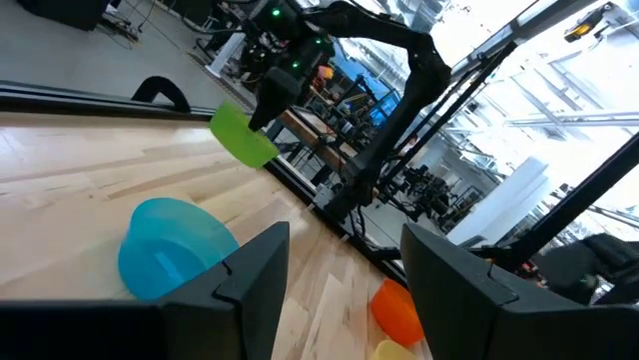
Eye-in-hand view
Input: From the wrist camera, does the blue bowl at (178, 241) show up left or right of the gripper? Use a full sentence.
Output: To grasp the blue bowl, the jaws have to slide left.
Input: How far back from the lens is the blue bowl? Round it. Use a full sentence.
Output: The z-distance from the camera to the blue bowl is 28 cm.
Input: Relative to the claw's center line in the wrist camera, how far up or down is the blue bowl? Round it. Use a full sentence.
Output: The tool-frame vertical offset from the gripper line to the blue bowl comes out to 9 cm down.
